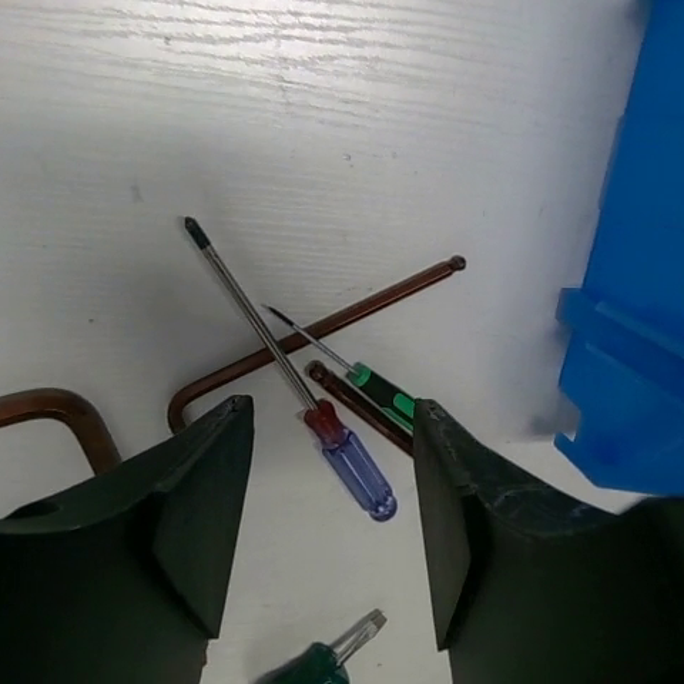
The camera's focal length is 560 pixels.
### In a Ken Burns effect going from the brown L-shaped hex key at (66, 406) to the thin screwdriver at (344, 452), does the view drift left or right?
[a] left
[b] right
b

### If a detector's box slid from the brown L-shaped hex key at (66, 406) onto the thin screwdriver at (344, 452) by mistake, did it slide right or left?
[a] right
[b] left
a

